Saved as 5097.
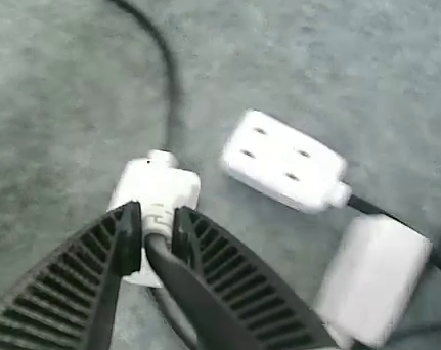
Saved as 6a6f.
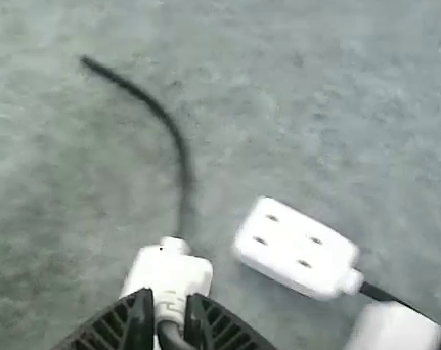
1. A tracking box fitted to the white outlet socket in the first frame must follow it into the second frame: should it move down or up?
down
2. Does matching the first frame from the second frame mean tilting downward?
yes
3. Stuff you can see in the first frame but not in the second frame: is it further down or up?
down
